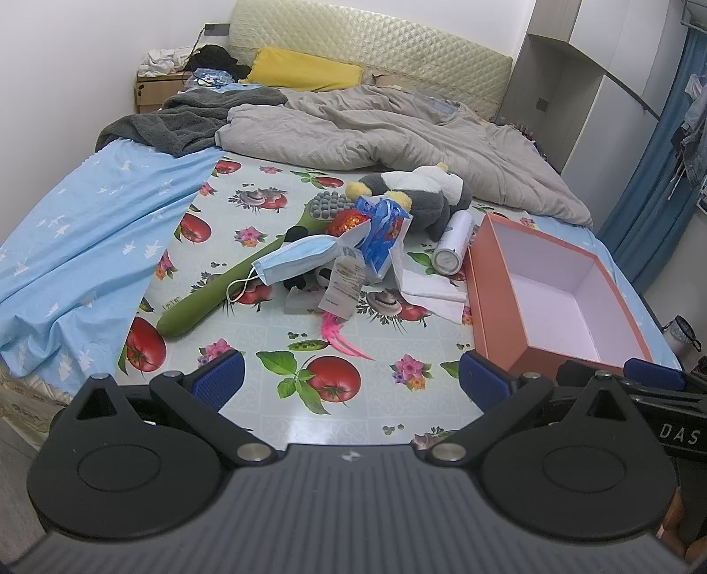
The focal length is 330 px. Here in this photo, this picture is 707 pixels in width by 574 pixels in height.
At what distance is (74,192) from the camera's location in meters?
0.560

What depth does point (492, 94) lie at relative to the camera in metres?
1.848

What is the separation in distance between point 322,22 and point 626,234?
266.1 cm

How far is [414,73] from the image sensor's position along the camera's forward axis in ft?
5.819

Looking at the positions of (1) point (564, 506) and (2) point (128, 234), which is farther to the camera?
(2) point (128, 234)

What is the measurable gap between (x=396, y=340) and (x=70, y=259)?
572mm

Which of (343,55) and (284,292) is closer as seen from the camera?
(284,292)

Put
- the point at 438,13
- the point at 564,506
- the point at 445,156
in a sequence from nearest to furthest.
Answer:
the point at 564,506
the point at 445,156
the point at 438,13

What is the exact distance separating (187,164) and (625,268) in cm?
276.9

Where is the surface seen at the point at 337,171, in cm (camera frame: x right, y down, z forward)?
(-3.8, -27.8, 83.8)

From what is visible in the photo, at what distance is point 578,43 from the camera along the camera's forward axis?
118.5cm

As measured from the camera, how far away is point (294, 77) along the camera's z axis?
1542 mm

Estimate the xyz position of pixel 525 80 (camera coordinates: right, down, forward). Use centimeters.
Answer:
(121.5, -138.3, 178.2)

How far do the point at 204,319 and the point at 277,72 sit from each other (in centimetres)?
163.3

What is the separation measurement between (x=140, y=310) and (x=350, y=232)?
0.307m

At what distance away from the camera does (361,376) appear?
412mm

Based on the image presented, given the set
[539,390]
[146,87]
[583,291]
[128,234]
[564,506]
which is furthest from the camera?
[146,87]

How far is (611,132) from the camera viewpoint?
1.561 m

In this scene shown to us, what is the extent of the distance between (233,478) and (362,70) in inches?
83.29

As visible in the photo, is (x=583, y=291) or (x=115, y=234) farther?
(x=583, y=291)

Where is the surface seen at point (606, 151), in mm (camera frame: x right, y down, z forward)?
(1768, -875, 1673)

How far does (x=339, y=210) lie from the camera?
62.1cm

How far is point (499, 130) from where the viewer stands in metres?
1.297
